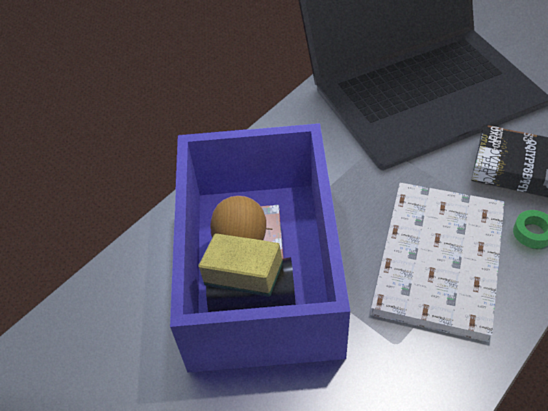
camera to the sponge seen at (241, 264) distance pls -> 739mm.
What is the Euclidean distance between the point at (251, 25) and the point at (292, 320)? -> 2263mm.
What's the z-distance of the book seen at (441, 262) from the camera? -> 847mm.
